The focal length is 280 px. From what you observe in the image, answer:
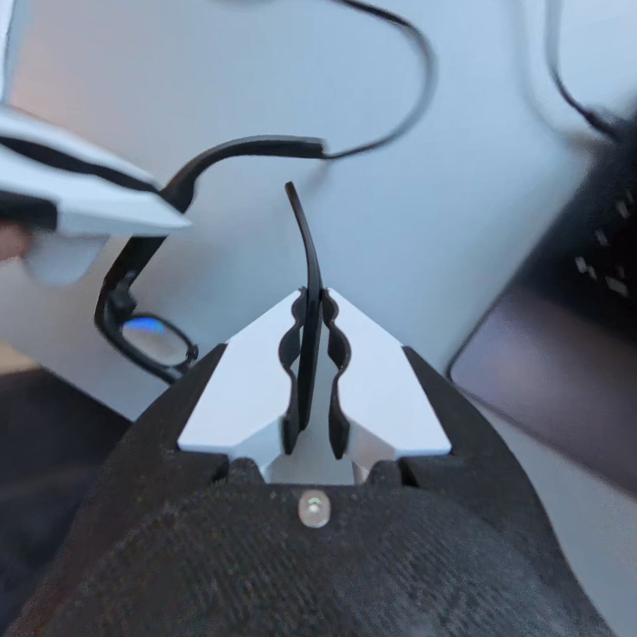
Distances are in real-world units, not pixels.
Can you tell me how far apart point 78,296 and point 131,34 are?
0.696 ft

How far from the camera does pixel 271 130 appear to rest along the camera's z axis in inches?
7.93

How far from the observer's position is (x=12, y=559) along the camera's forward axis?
0.596ft

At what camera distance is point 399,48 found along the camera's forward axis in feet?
0.617

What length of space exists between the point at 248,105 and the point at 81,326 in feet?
0.724

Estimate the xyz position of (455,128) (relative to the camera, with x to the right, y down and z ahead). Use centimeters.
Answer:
(9.1, -12.7, 18.5)

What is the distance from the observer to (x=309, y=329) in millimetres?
142

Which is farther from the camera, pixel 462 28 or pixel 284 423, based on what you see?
pixel 462 28

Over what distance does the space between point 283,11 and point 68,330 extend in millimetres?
298

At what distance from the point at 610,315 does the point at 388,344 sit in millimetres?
162

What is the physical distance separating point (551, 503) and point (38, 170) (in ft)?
1.081

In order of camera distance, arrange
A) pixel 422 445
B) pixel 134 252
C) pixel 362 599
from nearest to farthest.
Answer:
pixel 362 599 < pixel 422 445 < pixel 134 252

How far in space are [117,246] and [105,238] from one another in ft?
0.317

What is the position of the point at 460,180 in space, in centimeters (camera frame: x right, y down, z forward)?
(9.4, -9.2, 18.5)

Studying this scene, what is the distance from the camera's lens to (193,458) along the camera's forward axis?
62mm

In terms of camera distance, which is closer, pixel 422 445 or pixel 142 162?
pixel 422 445

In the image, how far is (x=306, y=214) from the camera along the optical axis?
199 millimetres

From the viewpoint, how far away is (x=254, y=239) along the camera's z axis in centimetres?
20.5

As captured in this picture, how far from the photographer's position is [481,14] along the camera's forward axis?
0.593ft

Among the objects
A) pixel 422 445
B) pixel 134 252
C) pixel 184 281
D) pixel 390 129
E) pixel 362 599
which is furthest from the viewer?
pixel 184 281

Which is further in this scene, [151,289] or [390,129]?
[151,289]

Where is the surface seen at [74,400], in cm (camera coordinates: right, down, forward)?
(-25.3, 8.5, 28.7)

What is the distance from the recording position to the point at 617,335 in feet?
0.539
